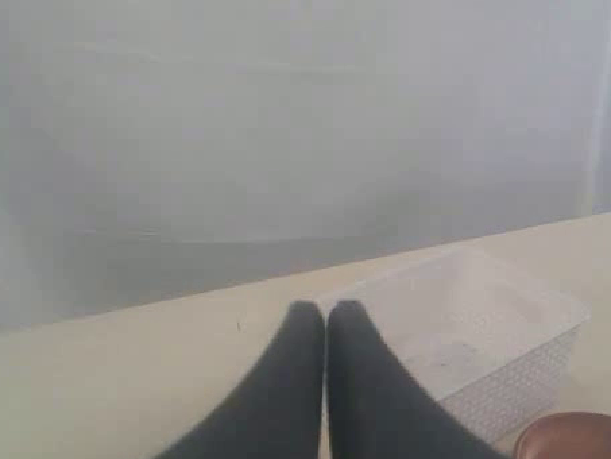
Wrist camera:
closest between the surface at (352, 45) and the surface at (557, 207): surface at (352, 45)
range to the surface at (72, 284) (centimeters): 93.7
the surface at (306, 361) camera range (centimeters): 9.6
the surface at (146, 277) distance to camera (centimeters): 97.0
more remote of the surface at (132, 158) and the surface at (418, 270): surface at (132, 158)
